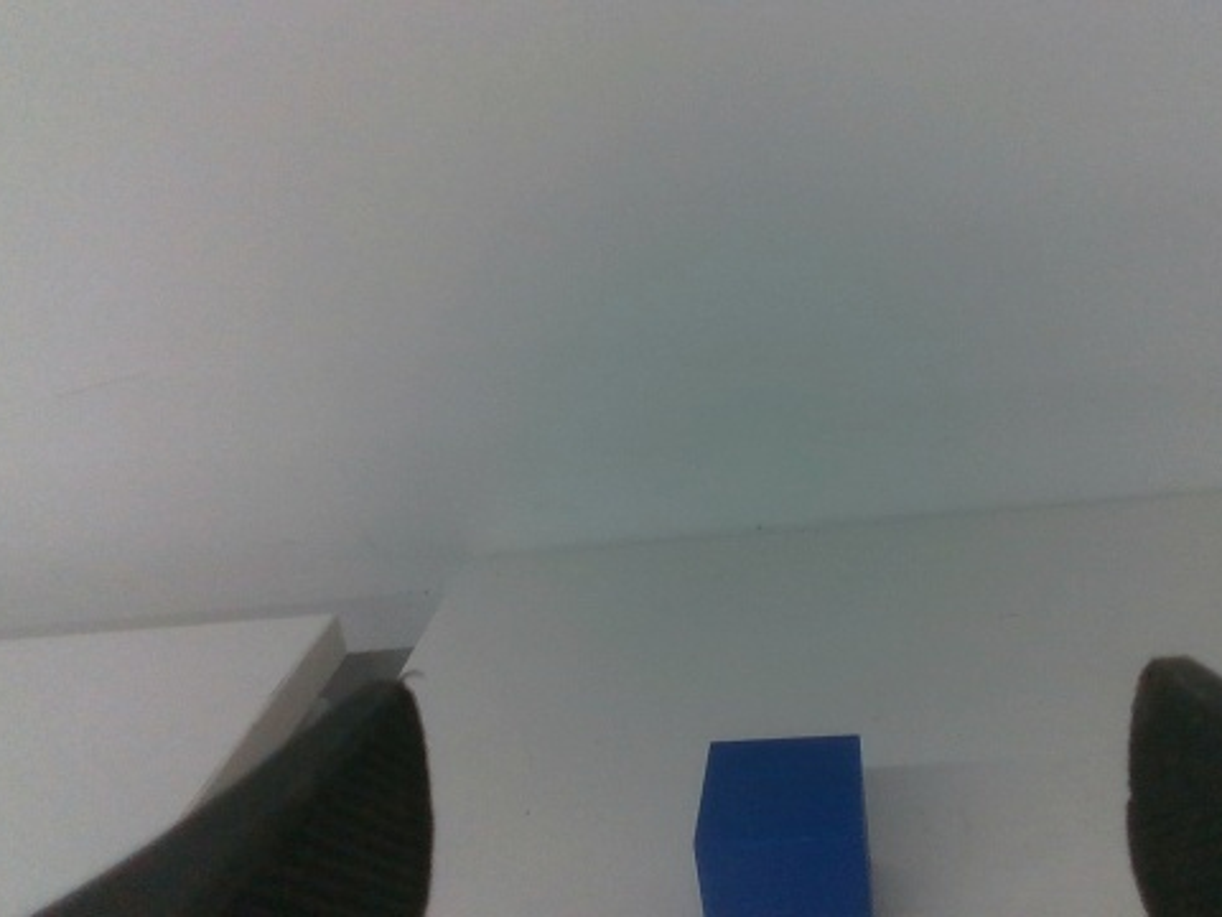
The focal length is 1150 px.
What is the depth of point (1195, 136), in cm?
56.2
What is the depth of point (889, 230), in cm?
58.4
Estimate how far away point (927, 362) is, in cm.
61.0
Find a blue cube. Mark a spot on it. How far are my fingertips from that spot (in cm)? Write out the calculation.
Where the fingertips would meet: at (778, 759), depth ~ 11.9 cm
Blue cube: at (782, 852), depth ~ 33.7 cm
Ahead = object depth - fingertip depth = 33.7 - 11.9 = 21.8 cm
Right of the fingertips ~ 0.9 cm
Down from the fingertips ~ 8.3 cm
Distance = sqrt(ahead**2 + right**2 + down**2) = sqrt(21.8**2 + 0.9**2 + 8.3**2) = 23.3 cm
